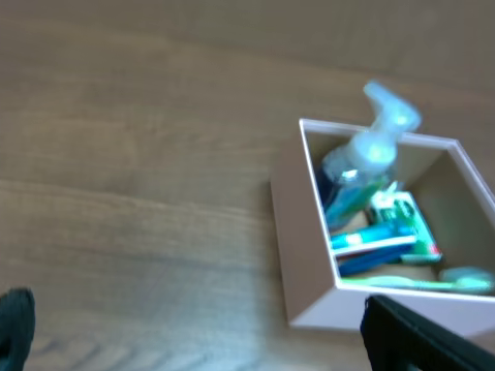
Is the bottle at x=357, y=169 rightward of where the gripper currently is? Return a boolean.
True
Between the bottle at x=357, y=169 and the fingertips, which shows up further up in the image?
The bottle at x=357, y=169.
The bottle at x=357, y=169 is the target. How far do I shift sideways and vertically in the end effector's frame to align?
Right by 5.8 inches, then down by 2.0 inches.
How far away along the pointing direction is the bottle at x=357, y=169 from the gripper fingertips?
8.6 inches.
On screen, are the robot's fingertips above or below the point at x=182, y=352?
Above.
